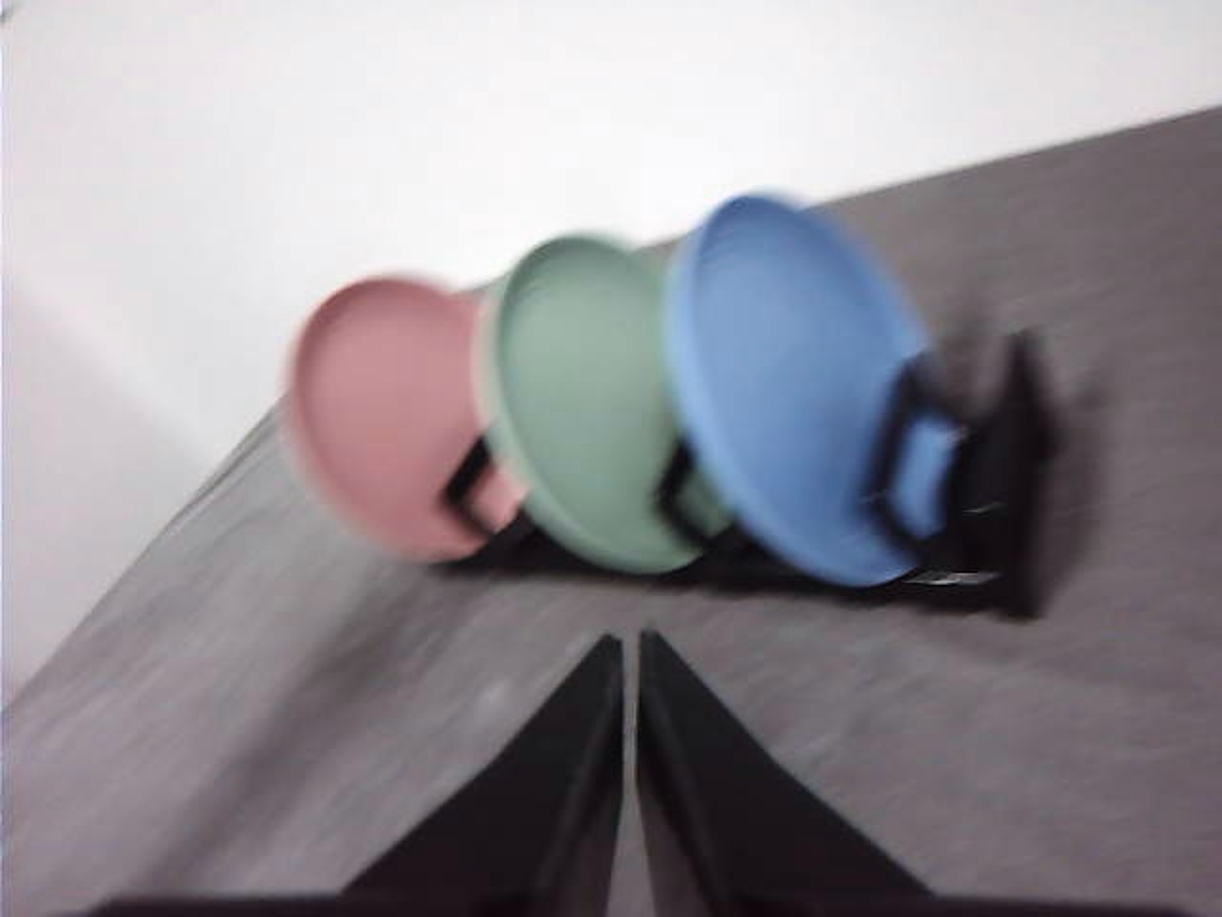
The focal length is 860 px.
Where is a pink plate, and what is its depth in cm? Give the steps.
Position in the image: (384, 421)
Opposite edges: (379, 279), (387, 546)
Apparent size = sqrt((387 - 379)**2 + (546 - 279)**2) = 267 px
True size ~ 18.2 cm
Distance = focal length * true size / apparent size = 860 * 18.2 / 267 = 58.6 cm
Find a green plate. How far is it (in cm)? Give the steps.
Position in the image: (569, 362)
Opposite edges: (559, 240), (599, 562)
Apparent size = sqrt((599 - 559)**2 + (562 - 240)**2) = 324 px
True size ~ 18.0 cm
Distance = focal length * true size / apparent size = 860 * 18.0 / 324 = 47.8 cm
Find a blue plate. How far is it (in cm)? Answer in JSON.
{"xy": [791, 333], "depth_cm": 44.5}
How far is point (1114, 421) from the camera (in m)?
0.454
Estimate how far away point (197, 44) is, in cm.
92.0
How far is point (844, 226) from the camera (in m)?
0.725
